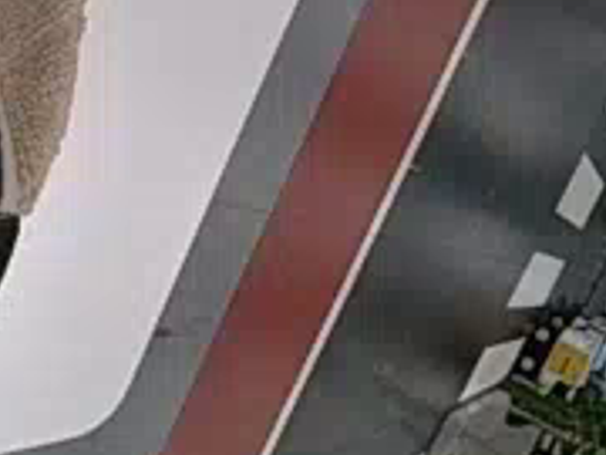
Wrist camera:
[request] please estimate depth for the point at column 459, row 79
[reply] 3.20 m
[request] Quick one: depth of the point at column 479, row 429?
[reply] 7.99 m
[request] Distance of the point at column 102, row 79 from the lens?
[reply] 0.41 m
[request] Camera-to-point at column 85, row 160 range?
[reply] 0.42 m
[request] Hey, which is nearer the camera, the point at column 244, row 254 or the point at column 378, row 200?
[reply] The point at column 244, row 254
[request] Estimate how far from the lens the point at column 159, row 176 is.
[reply] 0.48 m
[request] How far does the point at column 244, row 254 sit from the point at column 102, row 79?
[reply] 1.91 m
